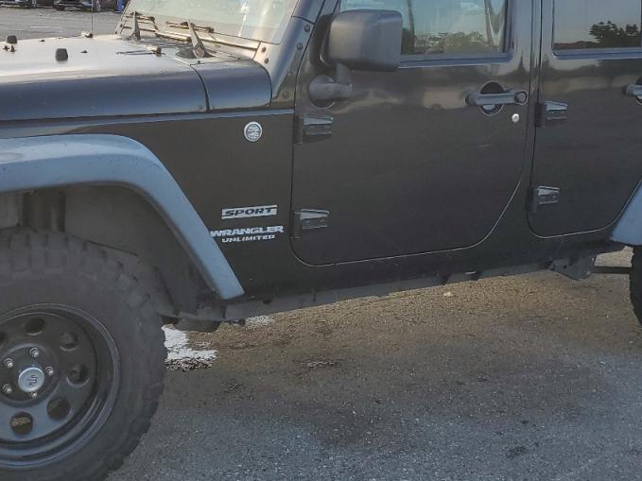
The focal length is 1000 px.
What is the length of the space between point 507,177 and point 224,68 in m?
1.28

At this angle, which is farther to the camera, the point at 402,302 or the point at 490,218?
the point at 402,302

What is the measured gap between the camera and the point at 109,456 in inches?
126

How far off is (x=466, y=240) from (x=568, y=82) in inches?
29.8

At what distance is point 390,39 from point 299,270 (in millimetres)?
899

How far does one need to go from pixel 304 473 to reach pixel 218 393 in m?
0.72

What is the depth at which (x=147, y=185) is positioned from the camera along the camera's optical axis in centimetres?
306

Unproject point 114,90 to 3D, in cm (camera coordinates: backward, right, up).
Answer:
(-315, -66, 48)

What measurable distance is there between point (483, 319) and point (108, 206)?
245 cm

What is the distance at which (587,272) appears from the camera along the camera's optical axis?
15.3 feet

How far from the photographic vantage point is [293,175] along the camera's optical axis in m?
3.47

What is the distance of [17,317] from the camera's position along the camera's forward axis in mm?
3011

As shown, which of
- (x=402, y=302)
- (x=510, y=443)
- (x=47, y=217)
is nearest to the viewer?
(x=47, y=217)

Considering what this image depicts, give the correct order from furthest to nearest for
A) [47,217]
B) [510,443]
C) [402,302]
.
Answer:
[402,302] > [510,443] > [47,217]

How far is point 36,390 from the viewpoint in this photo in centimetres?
310

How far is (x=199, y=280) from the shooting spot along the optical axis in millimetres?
3487

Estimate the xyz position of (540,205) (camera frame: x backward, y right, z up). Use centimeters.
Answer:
(-412, 89, 14)

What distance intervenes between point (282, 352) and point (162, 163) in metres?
1.58

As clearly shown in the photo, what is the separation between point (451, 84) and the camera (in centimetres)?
372

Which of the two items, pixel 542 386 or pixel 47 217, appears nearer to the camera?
pixel 47 217

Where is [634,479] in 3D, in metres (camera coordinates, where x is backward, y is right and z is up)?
(-3.59, 1.10, -0.84)

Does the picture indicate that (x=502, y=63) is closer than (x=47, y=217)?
No

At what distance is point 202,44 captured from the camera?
12.1ft
